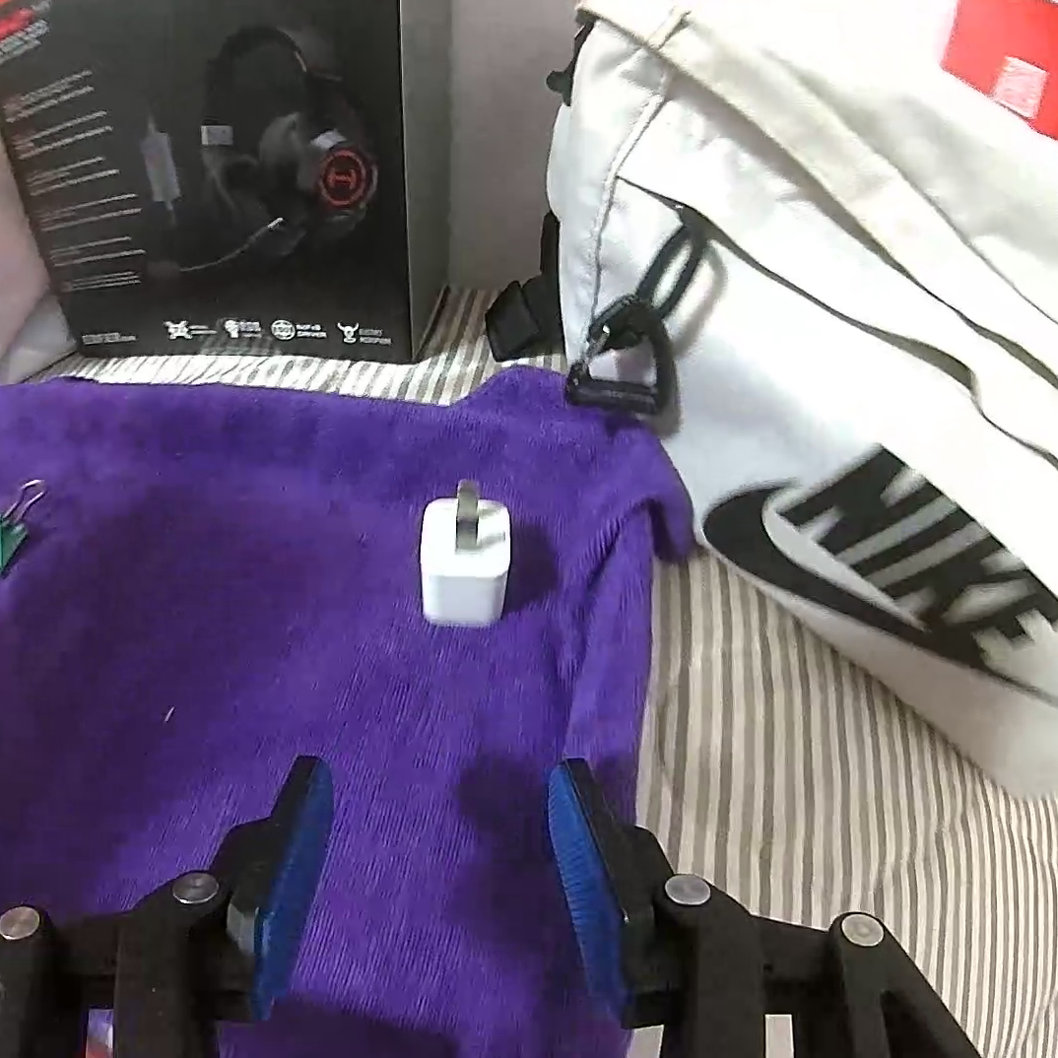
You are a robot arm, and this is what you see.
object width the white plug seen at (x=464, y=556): 1 inch
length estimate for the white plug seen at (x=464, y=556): 2 inches
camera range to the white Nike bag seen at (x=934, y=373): 4 inches
